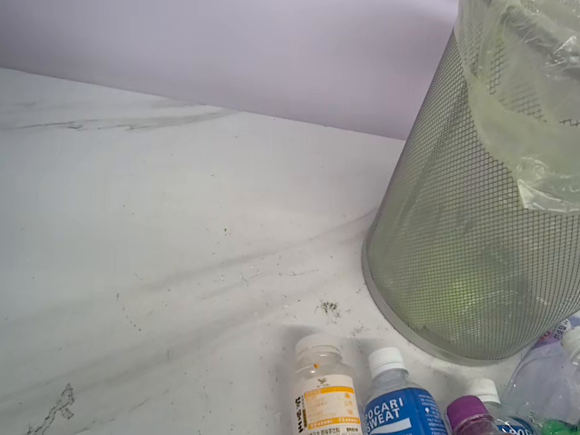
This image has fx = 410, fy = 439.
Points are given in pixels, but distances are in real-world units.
distance point 99,364 to point 103,314 - 4.5 cm.
distance camera to point 99,364 - 34.1 cm.
depth at point 528,236 - 28.2 cm.
depth at point 400,338 - 41.7 cm.
d(point 342,385, point 528,236) - 17.2 cm.
camera range to point 65,426 - 30.6 cm.
